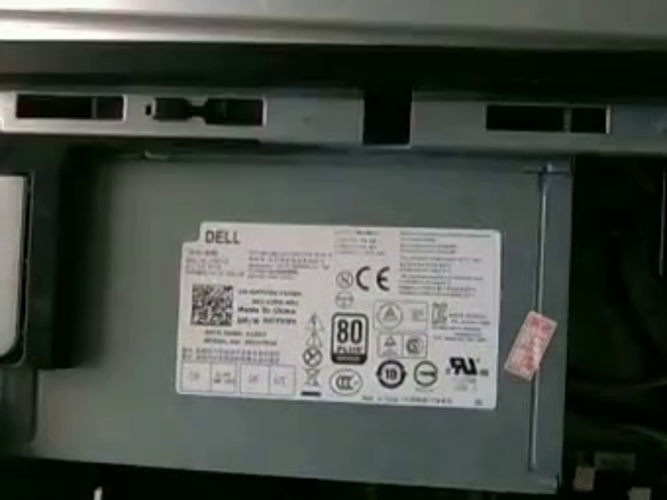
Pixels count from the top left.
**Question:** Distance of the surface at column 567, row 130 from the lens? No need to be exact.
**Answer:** It's 181 mm away.

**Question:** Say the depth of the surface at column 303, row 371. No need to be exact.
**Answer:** It's 187 mm away.

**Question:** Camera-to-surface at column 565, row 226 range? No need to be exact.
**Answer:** Looks like 186 mm.

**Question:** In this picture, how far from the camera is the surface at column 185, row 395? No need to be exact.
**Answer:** The depth is 189 mm.

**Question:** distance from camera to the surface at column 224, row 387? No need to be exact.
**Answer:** Looks like 188 mm.

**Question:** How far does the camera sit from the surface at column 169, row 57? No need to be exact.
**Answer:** It's about 182 mm away.

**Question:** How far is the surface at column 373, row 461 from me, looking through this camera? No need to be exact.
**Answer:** About 184 mm from the camera.

